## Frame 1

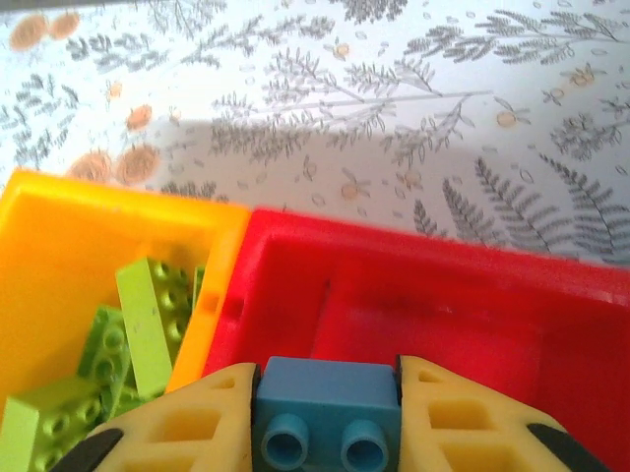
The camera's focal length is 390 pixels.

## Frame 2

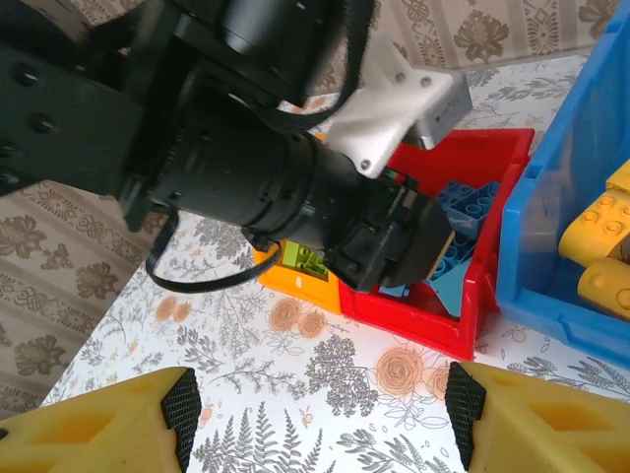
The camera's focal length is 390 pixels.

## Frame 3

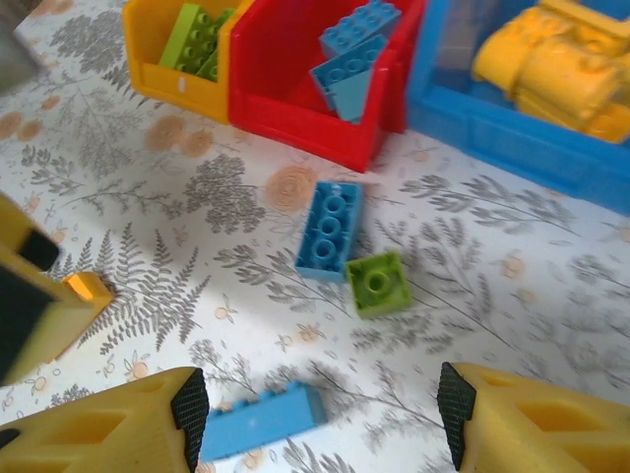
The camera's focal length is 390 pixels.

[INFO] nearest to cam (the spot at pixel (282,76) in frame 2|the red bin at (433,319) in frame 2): the spot at pixel (282,76) in frame 2
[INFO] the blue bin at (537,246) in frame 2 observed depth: 25.7 centimeters
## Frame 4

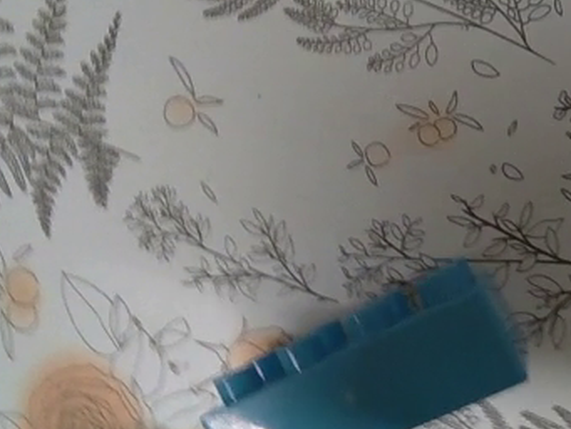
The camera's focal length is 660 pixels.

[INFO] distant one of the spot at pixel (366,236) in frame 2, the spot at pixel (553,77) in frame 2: the spot at pixel (553,77) in frame 2
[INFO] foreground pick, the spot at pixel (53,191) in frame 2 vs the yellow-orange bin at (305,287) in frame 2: the yellow-orange bin at (305,287) in frame 2
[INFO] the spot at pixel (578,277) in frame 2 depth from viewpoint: 28.4 centimeters
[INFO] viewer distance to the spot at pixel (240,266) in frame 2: 51.1 centimeters
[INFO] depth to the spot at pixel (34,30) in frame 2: 10.7 centimeters
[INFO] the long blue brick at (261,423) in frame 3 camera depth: 19.6 centimeters
